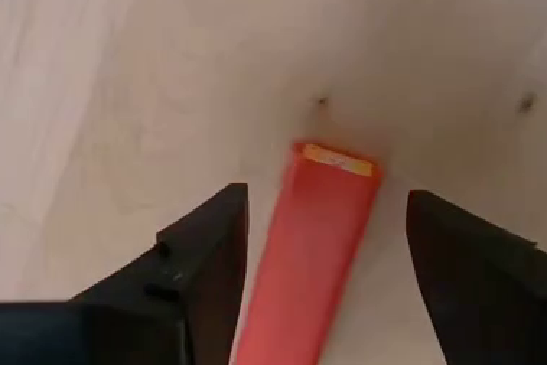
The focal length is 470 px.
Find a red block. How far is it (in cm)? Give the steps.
Pixel: (315, 254)
Opposite edges: (261, 259), (346, 282)
Size in pixels = sqrt((346 - 261)^2 + (282 - 259)^2) = 88 px
Physical size ≈ 2.3 cm
Depth = focal length * physical size / size in pixels = 470 * 2.3 / 88 = 12.3 cm
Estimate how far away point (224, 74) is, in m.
0.13
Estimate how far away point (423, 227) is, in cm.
9.6
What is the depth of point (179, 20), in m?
0.12
